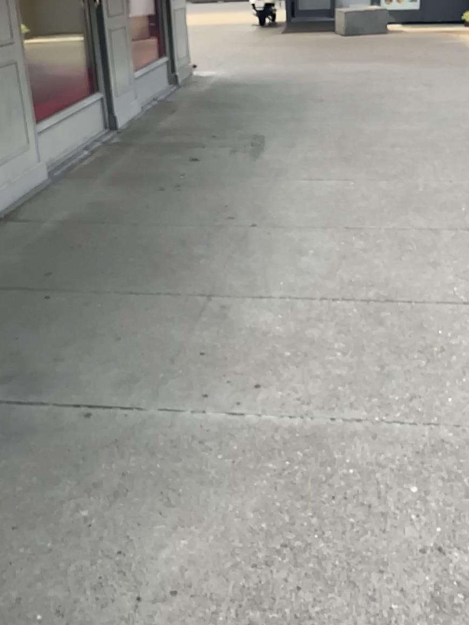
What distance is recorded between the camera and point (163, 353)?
136 inches

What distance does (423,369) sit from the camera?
324 cm

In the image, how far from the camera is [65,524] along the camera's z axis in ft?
7.99

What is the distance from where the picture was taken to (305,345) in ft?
11.5

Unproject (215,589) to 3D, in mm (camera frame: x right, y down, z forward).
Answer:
(-47, 688, 2146)

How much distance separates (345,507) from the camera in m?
2.44

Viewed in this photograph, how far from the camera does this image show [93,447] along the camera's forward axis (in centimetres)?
282

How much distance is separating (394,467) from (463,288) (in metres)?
1.59

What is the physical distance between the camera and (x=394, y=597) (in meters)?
2.08

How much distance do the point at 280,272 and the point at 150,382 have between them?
1.26 m

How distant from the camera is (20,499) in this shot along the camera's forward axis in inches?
101

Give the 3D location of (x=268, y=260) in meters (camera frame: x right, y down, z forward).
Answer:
(0.17, -0.26, 4.45)

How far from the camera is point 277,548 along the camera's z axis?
2.29 m

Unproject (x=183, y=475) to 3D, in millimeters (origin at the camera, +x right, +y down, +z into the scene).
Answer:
(-155, 496, 2644)
